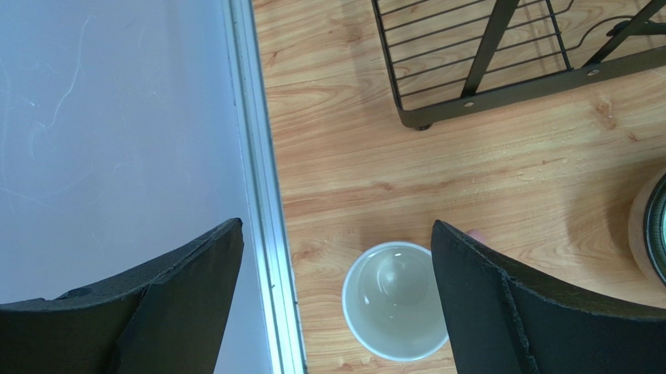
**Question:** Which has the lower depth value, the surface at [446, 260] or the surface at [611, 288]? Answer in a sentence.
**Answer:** Between the surface at [446, 260] and the surface at [611, 288], the lens is nearest to the surface at [446, 260].

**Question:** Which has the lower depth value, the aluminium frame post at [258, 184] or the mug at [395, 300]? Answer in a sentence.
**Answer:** Between the aluminium frame post at [258, 184] and the mug at [395, 300], the lens is nearest to the mug.

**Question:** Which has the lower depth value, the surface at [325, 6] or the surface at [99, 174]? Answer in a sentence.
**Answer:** Between the surface at [325, 6] and the surface at [99, 174], the lens is nearest to the surface at [99, 174].

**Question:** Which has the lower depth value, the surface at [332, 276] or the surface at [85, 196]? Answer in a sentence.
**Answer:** Between the surface at [332, 276] and the surface at [85, 196], the lens is nearest to the surface at [85, 196].

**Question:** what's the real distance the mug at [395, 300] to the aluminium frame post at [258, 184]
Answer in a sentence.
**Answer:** Going straight from the mug at [395, 300] to the aluminium frame post at [258, 184] covers 8.2 inches.

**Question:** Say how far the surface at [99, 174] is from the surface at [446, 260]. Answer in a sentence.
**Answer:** The direct distance between the surface at [99, 174] and the surface at [446, 260] works out to 9.3 inches.

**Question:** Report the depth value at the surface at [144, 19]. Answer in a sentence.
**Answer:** From the lens, the surface at [144, 19] is about 12.6 inches away.

